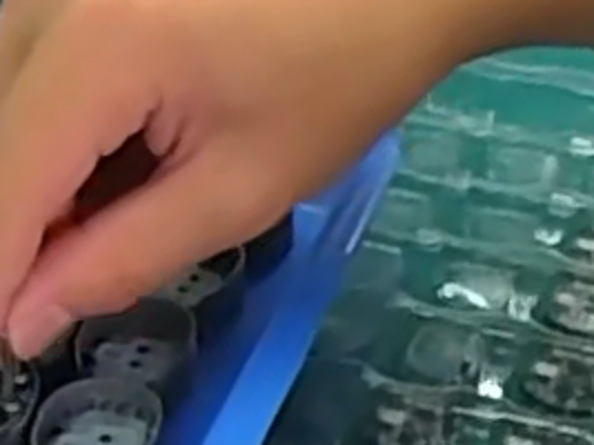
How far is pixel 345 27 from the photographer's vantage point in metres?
0.251

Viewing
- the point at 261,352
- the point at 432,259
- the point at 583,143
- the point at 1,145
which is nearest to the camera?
the point at 1,145

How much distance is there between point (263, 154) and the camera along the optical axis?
9.76 inches

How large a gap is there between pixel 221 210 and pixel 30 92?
4.2 centimetres

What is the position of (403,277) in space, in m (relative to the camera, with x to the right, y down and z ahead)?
(0.030, 0.015, 0.365)

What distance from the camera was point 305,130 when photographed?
0.250m

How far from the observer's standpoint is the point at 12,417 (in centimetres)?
26.4

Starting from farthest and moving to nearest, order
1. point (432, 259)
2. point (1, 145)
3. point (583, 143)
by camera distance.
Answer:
1. point (583, 143)
2. point (432, 259)
3. point (1, 145)

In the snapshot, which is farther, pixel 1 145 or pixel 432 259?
pixel 432 259

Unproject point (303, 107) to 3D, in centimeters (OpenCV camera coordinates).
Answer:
(0.1, -2.1, 24.9)

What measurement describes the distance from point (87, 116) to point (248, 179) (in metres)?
0.033

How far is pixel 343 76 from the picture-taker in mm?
252

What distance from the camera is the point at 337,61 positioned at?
0.250 metres

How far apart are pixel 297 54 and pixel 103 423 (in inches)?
3.44

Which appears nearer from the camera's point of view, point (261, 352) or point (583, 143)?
point (261, 352)

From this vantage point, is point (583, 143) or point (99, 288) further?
point (583, 143)

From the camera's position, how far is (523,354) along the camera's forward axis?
0.339 meters

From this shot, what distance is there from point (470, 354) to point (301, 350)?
86mm

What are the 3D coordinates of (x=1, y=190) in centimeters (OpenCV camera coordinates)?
(-5.3, -0.6, 23.9)

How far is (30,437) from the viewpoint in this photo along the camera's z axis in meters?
0.263

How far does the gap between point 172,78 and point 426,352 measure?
13.4 cm

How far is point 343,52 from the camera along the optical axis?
25.0 cm

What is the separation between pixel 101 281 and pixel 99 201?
1.6 centimetres
